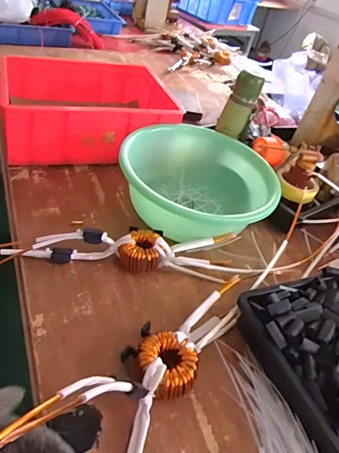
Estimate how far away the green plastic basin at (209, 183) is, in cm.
73.1
